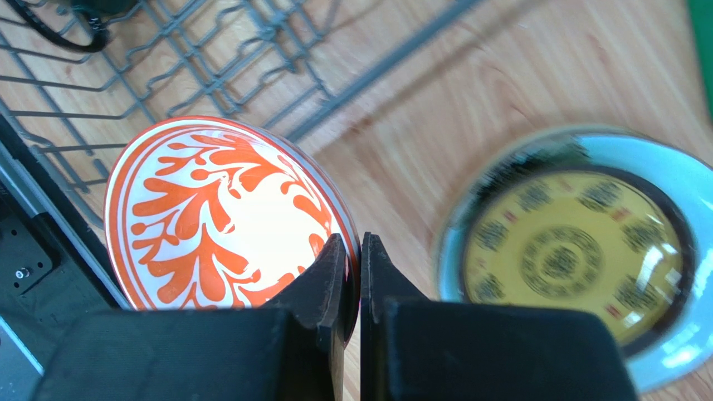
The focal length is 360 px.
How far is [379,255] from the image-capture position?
11.2 cm

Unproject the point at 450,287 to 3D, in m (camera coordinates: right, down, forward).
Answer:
(0.074, 0.066, 0.267)

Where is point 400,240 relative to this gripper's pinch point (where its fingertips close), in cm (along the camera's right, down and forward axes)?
(4.1, 1.8, 15.3)

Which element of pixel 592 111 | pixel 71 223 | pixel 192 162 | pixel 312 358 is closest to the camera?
pixel 312 358

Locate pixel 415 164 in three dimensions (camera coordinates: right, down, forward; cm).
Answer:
(5.1, -2.8, 28.8)

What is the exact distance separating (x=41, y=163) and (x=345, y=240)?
378 mm

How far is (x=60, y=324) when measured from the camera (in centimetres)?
37.3

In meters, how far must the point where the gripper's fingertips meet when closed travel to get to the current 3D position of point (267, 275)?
0.05

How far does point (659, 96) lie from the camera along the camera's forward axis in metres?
0.25

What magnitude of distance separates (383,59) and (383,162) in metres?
0.08

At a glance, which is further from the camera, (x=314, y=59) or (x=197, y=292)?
(x=314, y=59)

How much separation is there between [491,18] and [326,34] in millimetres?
123

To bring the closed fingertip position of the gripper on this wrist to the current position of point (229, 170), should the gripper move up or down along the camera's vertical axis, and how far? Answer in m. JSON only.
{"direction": "up", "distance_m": 0.031}

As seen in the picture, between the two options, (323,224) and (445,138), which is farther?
(445,138)

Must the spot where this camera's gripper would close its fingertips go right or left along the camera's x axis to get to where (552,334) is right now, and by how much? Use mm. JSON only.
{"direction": "right", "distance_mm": 19}

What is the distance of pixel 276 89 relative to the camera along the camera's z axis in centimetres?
29.5

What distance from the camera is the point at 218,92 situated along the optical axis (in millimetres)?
302

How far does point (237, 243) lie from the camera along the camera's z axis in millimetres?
178

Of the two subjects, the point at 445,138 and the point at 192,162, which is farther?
the point at 445,138

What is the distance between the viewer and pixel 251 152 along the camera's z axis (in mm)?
157

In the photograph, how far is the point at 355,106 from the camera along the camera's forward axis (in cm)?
28.7

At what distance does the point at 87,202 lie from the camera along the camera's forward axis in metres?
0.35

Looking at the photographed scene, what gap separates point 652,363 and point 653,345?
0.01m

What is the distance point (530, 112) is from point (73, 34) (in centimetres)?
38.9

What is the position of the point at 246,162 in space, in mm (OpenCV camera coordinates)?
(-48, -17, 164)

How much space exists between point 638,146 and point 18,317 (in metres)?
0.58

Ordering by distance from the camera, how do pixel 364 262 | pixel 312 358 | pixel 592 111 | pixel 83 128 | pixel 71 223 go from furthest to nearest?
pixel 71 223 > pixel 83 128 > pixel 592 111 > pixel 364 262 > pixel 312 358
